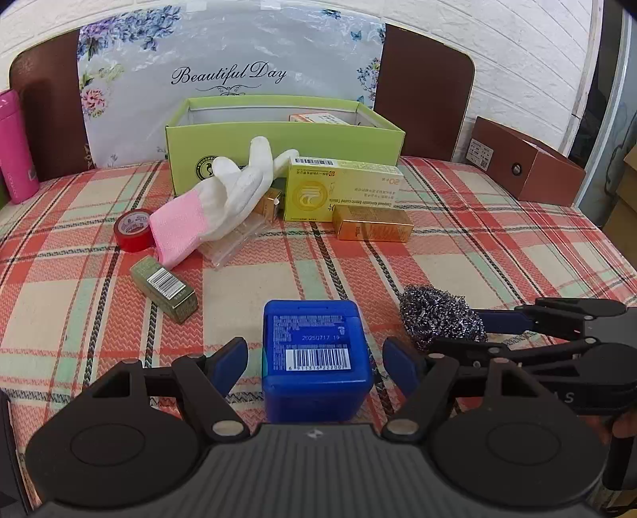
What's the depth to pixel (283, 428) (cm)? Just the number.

6.0

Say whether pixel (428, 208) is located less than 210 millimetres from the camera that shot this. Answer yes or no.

No.

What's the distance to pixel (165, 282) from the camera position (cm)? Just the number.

19.9

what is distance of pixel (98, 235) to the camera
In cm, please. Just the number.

25.2

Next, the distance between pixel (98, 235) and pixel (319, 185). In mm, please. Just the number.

239

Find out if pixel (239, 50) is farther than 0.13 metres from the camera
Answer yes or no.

Yes.

